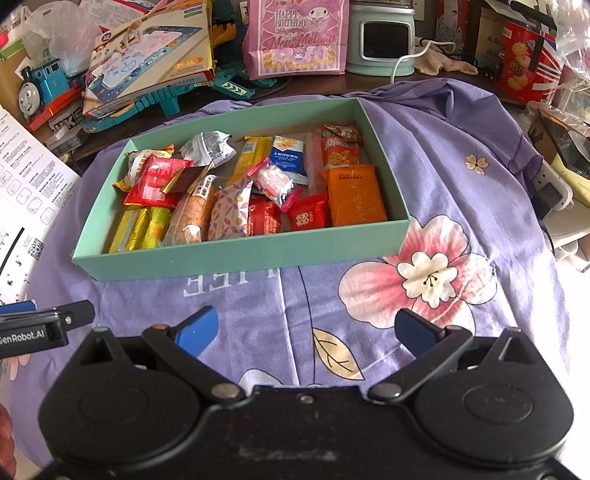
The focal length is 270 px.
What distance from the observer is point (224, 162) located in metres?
0.356

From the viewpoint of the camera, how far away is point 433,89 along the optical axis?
1.322ft

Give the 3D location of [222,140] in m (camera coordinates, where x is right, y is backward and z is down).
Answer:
(-0.116, -0.351, -0.144)

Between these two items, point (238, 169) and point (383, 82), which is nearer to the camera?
point (238, 169)

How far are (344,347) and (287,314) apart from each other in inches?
2.40

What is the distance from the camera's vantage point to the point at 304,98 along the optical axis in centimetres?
45.5

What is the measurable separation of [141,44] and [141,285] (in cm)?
52.0

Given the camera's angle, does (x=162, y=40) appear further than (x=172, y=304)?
Yes

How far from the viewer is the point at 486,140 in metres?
0.366

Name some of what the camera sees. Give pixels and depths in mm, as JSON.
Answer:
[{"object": "small red pack", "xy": [308, 216], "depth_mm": 282}, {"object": "pink patterned pack", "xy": [231, 212], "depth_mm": 287}, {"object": "silver pack", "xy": [208, 147], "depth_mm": 355}, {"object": "purple flowered cloth", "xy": [460, 155], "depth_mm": 361}, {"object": "flat orange pack", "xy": [356, 195], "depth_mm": 289}, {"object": "pink gift bag", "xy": [295, 35], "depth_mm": 415}]

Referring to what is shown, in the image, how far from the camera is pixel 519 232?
0.921ft

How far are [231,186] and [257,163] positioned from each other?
41 mm

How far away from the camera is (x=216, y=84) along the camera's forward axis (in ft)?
1.511

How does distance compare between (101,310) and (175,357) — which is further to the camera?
(101,310)

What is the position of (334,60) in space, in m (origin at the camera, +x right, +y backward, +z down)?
(0.062, -0.493, -0.395)

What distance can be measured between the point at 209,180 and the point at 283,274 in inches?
5.93

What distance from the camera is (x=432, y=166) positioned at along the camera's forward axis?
345mm

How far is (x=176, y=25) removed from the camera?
39.6cm
